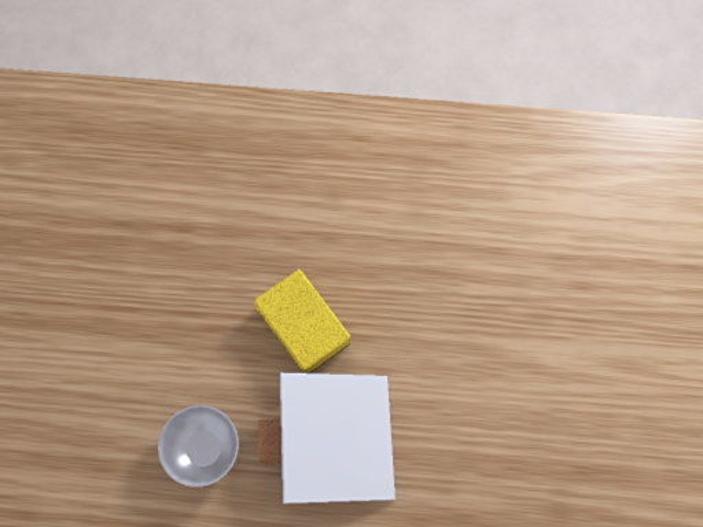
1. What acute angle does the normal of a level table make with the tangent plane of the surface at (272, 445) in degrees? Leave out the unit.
90
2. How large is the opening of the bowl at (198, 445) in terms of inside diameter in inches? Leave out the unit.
3.1
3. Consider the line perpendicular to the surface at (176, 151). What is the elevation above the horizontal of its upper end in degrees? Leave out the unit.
90
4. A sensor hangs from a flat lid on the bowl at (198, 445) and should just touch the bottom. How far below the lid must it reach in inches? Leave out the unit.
1.2
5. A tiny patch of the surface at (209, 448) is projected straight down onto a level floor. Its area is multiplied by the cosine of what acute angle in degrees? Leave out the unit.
0
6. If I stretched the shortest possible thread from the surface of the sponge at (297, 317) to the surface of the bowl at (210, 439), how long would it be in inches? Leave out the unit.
3.6
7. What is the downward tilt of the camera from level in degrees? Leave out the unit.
72
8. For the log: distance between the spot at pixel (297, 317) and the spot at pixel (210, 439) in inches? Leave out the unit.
6.3
